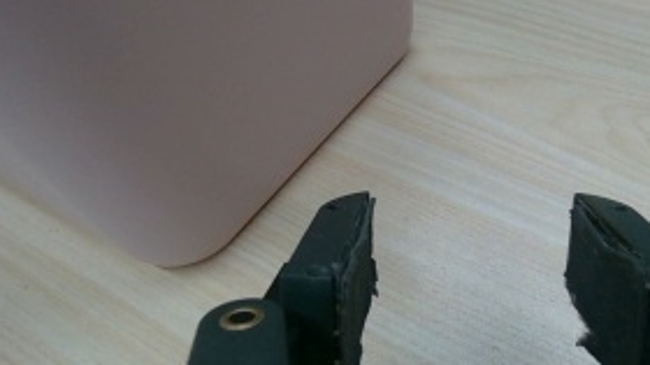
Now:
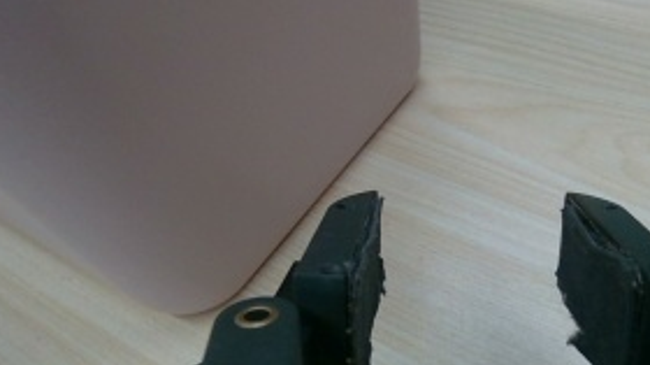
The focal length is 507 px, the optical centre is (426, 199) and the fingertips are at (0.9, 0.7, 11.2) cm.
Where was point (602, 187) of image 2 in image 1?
[587, 156]
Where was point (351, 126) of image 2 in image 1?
[340, 88]
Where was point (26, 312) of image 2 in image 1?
[13, 262]
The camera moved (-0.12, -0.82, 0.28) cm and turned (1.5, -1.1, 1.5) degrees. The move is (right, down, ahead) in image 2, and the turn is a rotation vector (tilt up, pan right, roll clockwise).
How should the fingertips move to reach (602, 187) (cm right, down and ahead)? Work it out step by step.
Match in image 1: (587, 156)
Lens distortion: small
Without the rotation = (587, 156) rotated by (-1.5, 1.1, -1.5) degrees = (596, 165)
Parallax in y = 165 − 187 = -22 px
Pixels from centre = 165 − 199 = -34 px
Depth = (focal length × move down − pixels from centre × move ahead) ÷ parallax = (507 × (-0.82) − (-34) × 0.28) ÷ (-22) = (-415.74 − (-9.52)) ÷ (-22) = -406.22 ÷ (-22) = 18.5 cm
Right of the camera = (x − centre x) × depth ÷ focal length = (602 − 426) × 18.5 ÷ 507 = 6.4 cm
Down from the camera = (y − centre y) × depth ÷ focal length = (187 − 199) × 18.5 ÷ 507 = -0.4 cm
From the fingertips = (right, down, depth) − fingertips = (6.4, -0.4, 18.5) − (0.9, 0.7, 11.2) = (5.5, -1.1, 7.3) cm
Would the fingertips close on that exact spot? no
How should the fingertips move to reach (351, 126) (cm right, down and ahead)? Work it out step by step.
Match in image 1: (340, 88)
Lens distortion: small
Without the rotation = (340, 88) rotated by (-1.5, 1.1, -1.5) degrees = (348, 104)
Parallax in y = 104 − 126 = -22 px
Pixels from centre = 104 − 199 = -95 px
Depth = (focal length × move down − pixels from centre × move ahead) ÷ parallax = (507 × (-0.82) − (-95) × 0.28) ÷ (-22) = (-415.74 − (-26.6)) ÷ (-22) = -389.14 ÷ (-22) = 17.7 cm
Right of the camera = (x − centre x) × depth ÷ focal length = (351 − 426) × 17.7 ÷ 507 = -2.6 cm
Down from the camera = (y − centre y) × depth ÷ focal length = (126 − 199) × 17.7 ÷ 507 = -2.5 cm
From the fingertips = (right, down, depth) − fingertips = (-2.6, -2.5, 17.7) − (0.9, 0.7, 11.2) = (-3.5, -3.2, 6.5) cm
Would the fingertips close on that exact spot? no
